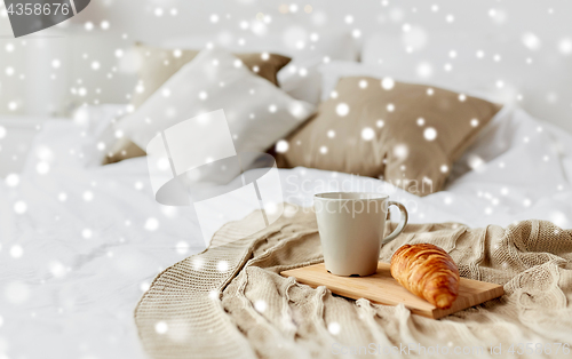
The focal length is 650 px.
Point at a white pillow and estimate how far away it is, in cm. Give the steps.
Location: (219, 93)
Opposite edges: (120, 120), (315, 106)
Size in the image = √((315 − 120)² + (120 − 106)²) = 196 px
Real size ≈ 49.4 cm
Distance from the camera = focal length × real size ÷ size in the image = 650 × 49.4 ÷ 196 = 163.8 cm
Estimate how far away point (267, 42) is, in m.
2.004
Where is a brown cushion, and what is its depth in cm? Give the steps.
Location: (389, 134)
Opposite edges: (288, 141), (499, 109)
Size in the image = √((499 − 288)² + (141 − 109)²) = 213 px
Real size ≈ 46.6 cm
Distance from the camera = focal length × real size ÷ size in the image = 650 × 46.6 ÷ 213 = 142.2 cm
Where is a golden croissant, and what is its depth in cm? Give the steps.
Location: (427, 273)
Opposite edges: (396, 250), (457, 295)
Size in the image = √((457 − 396)² + (295 − 250)²) = 76 px
Real size ≈ 8.5 cm
Distance from the camera = focal length × real size ÷ size in the image = 650 × 8.5 ÷ 76 = 72.7 cm
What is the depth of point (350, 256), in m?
0.832
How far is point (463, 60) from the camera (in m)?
1.694
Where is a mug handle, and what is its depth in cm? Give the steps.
Location: (400, 222)
Opposite edges: (388, 242), (403, 205)
Size in the image = √((403 − 388)² + (242 − 205)²) = 40 px
Real size ≈ 5.5 cm
Distance from the camera = focal length × real size ÷ size in the image = 650 × 5.5 ÷ 40 = 89.4 cm
